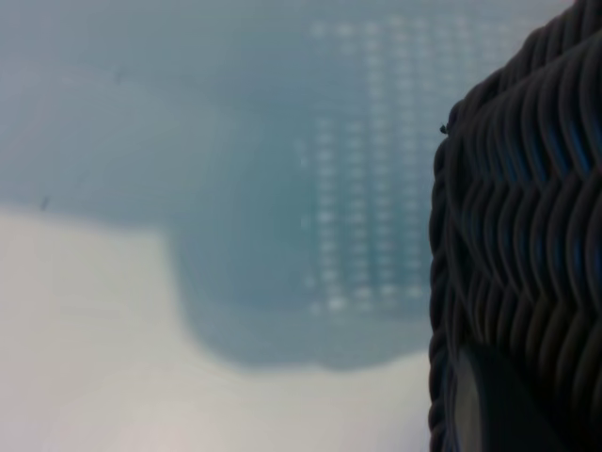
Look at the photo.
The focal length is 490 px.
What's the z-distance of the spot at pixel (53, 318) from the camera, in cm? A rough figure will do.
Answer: It's 16 cm away.
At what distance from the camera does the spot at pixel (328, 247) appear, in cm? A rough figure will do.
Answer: 20 cm from the camera.
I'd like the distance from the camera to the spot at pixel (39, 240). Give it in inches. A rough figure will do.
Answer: It's about 6 in away.
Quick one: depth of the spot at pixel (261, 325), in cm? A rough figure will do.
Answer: The camera is 19 cm from the spot at pixel (261, 325).
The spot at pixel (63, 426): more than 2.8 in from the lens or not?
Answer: Yes.
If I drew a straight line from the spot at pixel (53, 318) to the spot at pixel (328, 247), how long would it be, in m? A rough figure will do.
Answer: Somewhere around 0.10 m.
